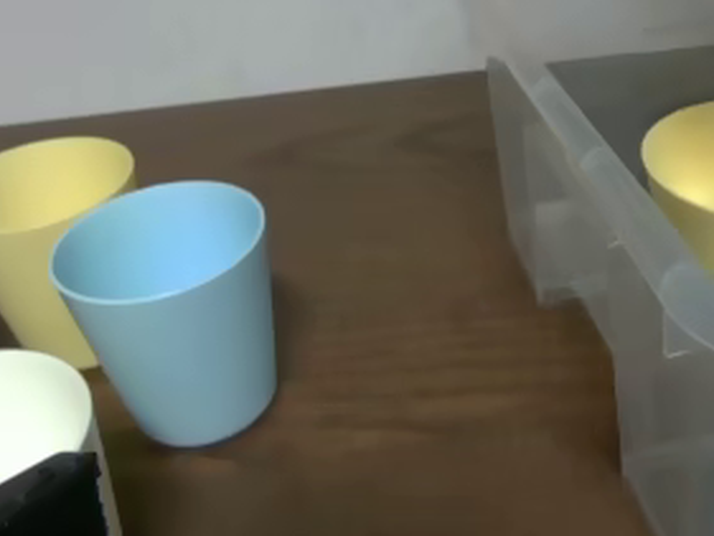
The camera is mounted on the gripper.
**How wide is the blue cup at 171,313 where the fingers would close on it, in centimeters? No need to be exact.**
7 centimeters

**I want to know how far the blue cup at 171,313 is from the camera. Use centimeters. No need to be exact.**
28 centimeters

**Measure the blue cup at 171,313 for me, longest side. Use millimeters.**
101 millimeters

